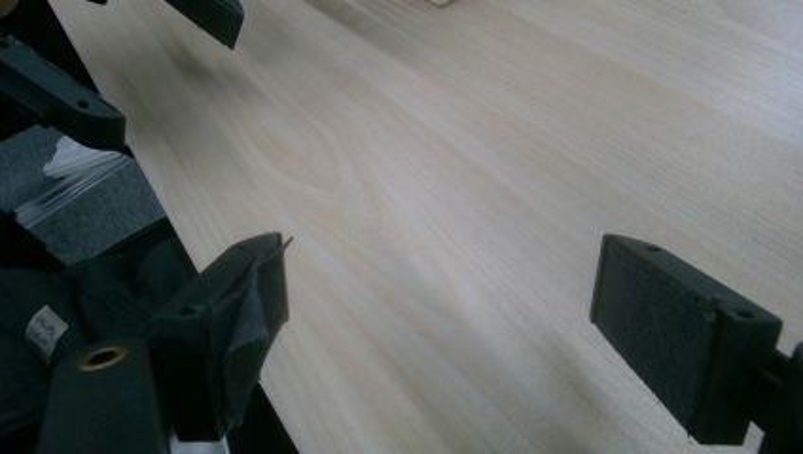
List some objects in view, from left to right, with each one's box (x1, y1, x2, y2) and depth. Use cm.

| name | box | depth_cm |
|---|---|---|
| black fabric bag | [0, 236, 197, 441] | 24.3 |
| beige object | [53, 0, 803, 454] | 16.0 |

